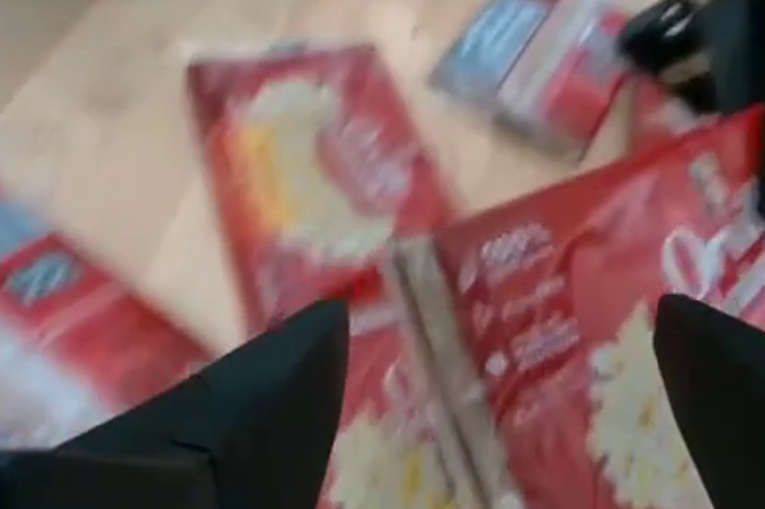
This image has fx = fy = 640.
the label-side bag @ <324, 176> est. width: 106 millimetres
